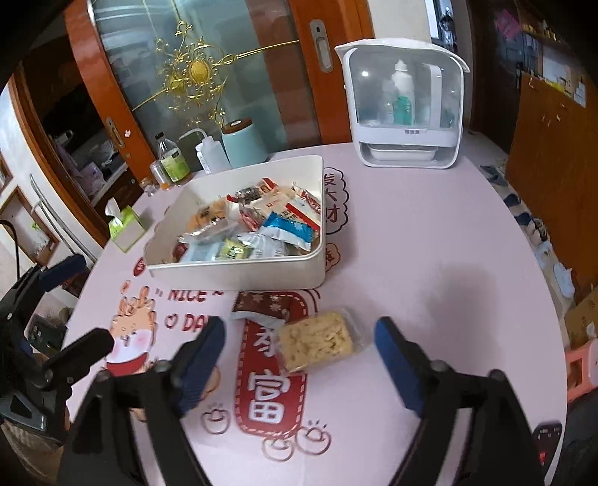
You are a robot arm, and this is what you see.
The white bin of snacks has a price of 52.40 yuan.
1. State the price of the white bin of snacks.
52.40 yuan
2. Estimate the distance from the camera to the surface at x=316, y=424. Answer in a sentence.
Judging by eye, the surface at x=316, y=424 is 215 millimeters from the camera.
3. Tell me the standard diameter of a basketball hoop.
About 45 cm (18 inches)
4. is the camera less than 600 millimeters away from the blue packet at x=288, y=232
True or false?
True.
5. I'd like the distance from the camera to the pink tablecloth at x=430, y=262. Answer in a sentence.
The estimated depth of the pink tablecloth at x=430, y=262 from the camera is 313 millimeters.
6. Does the green packet at x=234, y=252 lie farther from the camera than the surface at x=334, y=443? True or false?
True.
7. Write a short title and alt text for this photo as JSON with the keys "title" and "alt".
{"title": "Snacks on a Pink Table", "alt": "A white bin full of wrapped snacks on a pink table with printed cartoons, with two more packets in front of it and black gripper parts at the edges of the view."}
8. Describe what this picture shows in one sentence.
A pink, rounded table with printed cartoons and lettering holds a white bin of packaged snacks, two loose packets and a white case with a clear front, while black gripper parts reach in from the edges.
